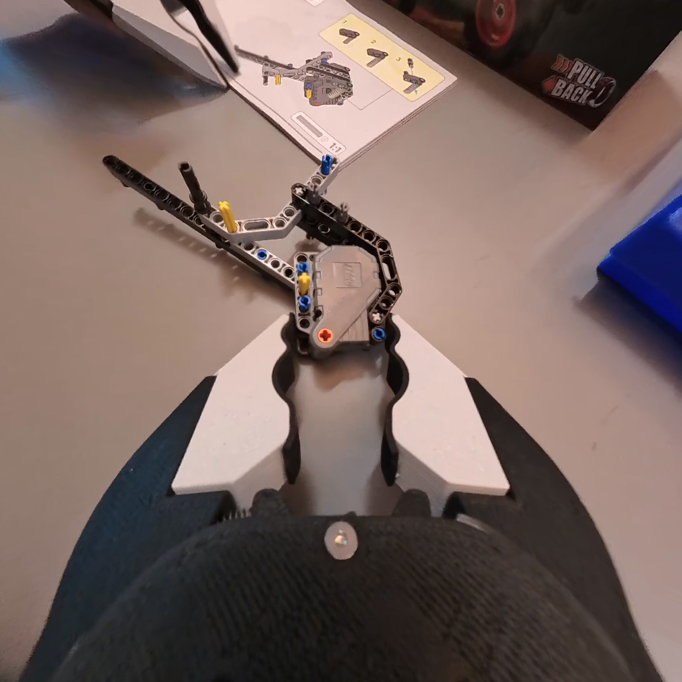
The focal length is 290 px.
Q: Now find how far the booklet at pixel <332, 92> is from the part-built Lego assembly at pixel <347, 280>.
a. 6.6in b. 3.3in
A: a
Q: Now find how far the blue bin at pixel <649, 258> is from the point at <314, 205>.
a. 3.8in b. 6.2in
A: b
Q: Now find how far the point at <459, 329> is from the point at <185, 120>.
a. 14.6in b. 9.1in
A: b
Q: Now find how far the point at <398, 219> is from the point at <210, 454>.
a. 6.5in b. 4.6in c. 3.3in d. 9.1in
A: a
